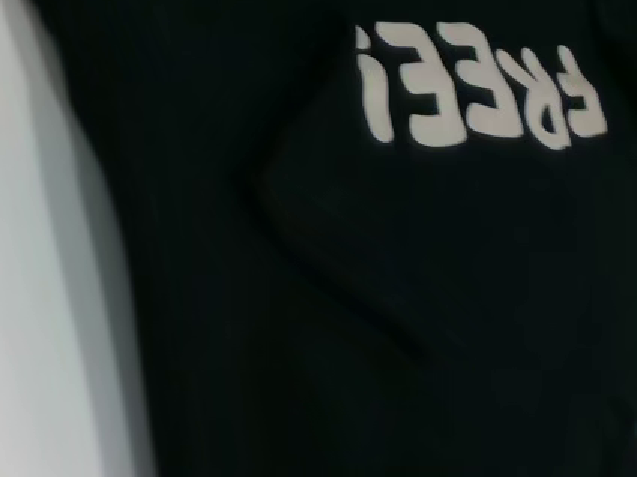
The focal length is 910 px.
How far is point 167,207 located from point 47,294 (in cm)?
4.2

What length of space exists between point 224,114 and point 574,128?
8.29 inches

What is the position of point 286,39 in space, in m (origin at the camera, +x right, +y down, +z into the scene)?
(-0.011, -0.069, 0.318)

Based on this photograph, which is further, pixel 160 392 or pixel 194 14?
pixel 194 14

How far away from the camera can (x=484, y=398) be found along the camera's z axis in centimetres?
31.5

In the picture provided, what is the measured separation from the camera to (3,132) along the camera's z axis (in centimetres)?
23.6

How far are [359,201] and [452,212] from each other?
50mm

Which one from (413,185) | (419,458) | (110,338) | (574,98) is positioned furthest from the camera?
(574,98)

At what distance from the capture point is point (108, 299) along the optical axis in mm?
239

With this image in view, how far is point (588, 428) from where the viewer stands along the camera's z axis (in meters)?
0.351

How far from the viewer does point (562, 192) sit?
40.5 centimetres

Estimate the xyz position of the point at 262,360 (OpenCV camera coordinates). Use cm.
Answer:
(-1.6, 3.4, 25.5)

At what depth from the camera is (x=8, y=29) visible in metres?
0.249

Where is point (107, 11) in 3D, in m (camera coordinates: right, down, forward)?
(-0.061, -0.066, 0.263)

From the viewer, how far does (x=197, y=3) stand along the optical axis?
0.965 feet

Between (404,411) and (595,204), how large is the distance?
18.0cm

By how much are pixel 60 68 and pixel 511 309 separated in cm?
18.5

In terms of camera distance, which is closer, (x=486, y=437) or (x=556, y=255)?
(x=486, y=437)

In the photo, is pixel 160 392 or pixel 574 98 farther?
pixel 574 98

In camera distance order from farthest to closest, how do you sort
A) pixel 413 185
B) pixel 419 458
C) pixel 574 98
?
pixel 574 98, pixel 413 185, pixel 419 458

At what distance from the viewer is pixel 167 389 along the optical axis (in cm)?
23.4

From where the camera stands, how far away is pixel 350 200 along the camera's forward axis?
306 mm

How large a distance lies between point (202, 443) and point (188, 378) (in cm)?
1.7
